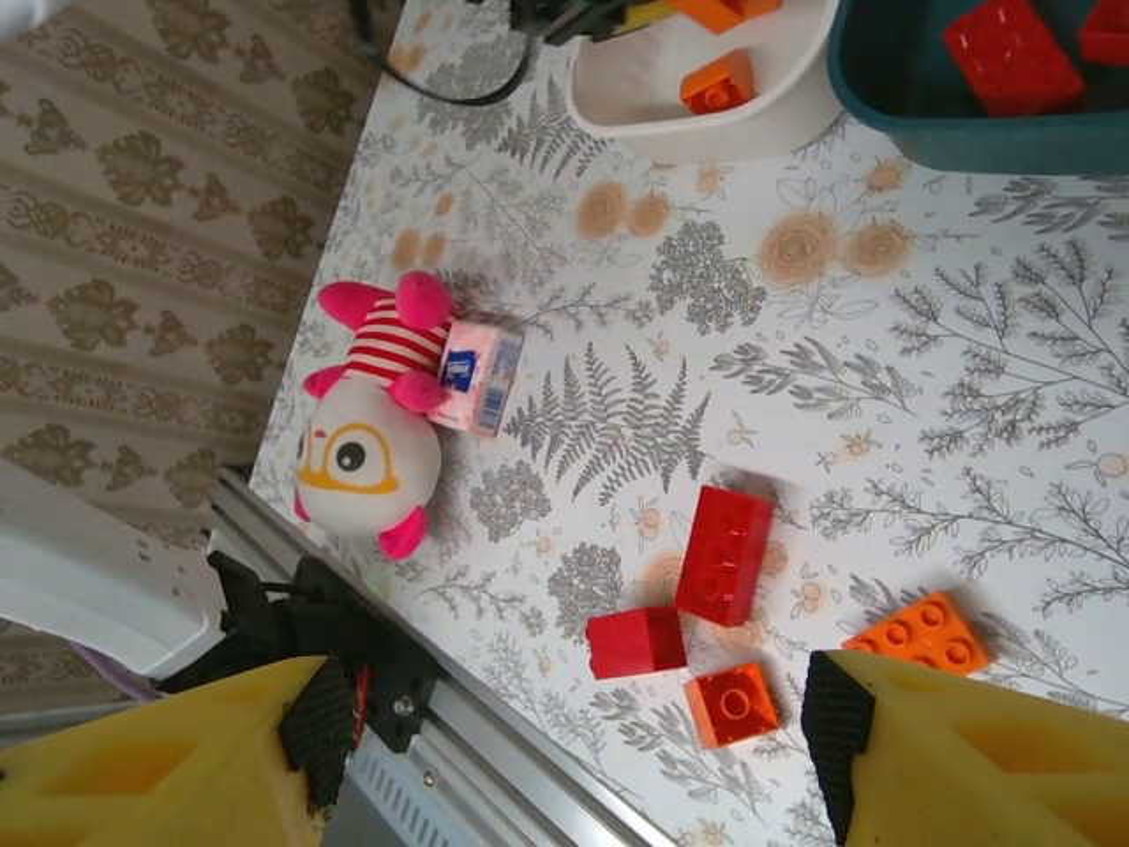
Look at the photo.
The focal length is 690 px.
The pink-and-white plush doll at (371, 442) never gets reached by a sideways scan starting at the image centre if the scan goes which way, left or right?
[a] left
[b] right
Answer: [b]
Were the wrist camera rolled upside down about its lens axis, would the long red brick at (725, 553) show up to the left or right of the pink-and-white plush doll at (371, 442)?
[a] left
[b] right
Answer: [a]
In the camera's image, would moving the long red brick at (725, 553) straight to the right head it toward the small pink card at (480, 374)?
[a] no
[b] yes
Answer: [a]
